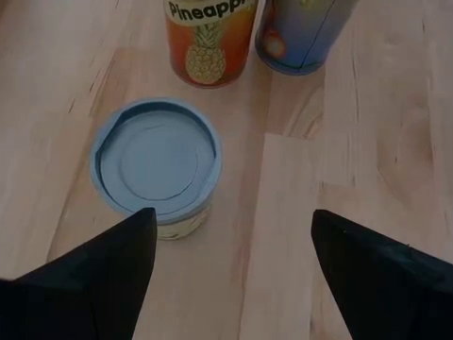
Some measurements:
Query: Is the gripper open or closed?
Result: It is open.
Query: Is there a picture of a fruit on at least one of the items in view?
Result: Yes, at least one item bears a picture of a fruit.
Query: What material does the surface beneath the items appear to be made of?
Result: Light-coloured wood.
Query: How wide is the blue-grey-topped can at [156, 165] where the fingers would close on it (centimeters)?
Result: 6.5 cm
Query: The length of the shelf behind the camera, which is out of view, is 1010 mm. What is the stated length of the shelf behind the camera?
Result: 1010 mm.
